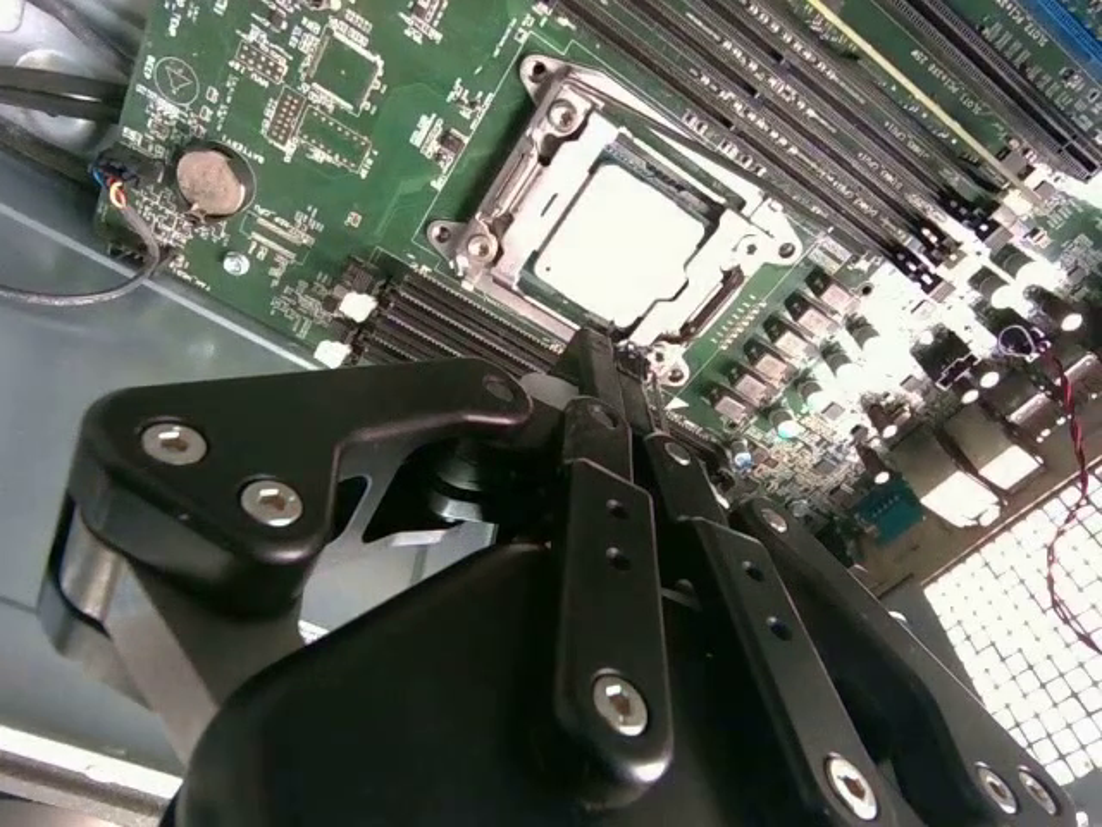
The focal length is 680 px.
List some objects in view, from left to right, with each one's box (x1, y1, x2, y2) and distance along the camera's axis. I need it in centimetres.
1. black cable: [0, 205, 162, 307]; 19.8 cm
2. black cable: [0, 86, 121, 124]; 20.5 cm
3. black cable: [0, 65, 127, 103]; 20.1 cm
4. green motherboard: [121, 0, 1102, 515]; 20.3 cm
5. red wire: [1043, 351, 1102, 655]; 20.6 cm

